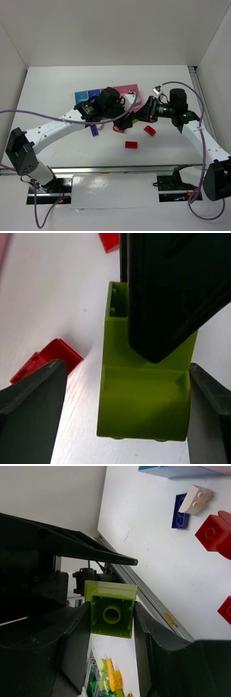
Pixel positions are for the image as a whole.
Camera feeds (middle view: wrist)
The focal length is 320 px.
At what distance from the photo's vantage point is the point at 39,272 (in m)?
0.338

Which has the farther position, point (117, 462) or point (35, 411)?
point (117, 462)

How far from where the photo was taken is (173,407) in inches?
4.50

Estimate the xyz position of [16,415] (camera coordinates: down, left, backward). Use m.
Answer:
(0.019, 0.027, -0.092)

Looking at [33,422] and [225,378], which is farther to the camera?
[225,378]

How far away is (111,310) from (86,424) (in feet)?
0.808

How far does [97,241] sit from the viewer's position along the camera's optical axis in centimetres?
33.9

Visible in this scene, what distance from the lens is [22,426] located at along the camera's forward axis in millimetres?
96

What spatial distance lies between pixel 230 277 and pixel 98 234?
10.73 inches

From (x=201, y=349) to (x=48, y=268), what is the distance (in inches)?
7.23

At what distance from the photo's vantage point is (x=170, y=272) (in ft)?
0.295

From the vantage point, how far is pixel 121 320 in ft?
0.350

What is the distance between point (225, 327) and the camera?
343 mm

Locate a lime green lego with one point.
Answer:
[145,400]

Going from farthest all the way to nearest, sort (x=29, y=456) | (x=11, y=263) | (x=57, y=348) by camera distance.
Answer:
(x=11, y=263) → (x=57, y=348) → (x=29, y=456)

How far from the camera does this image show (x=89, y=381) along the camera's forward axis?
0.341m

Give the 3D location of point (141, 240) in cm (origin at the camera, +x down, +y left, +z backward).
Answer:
(-2.9, -0.7, -8.6)
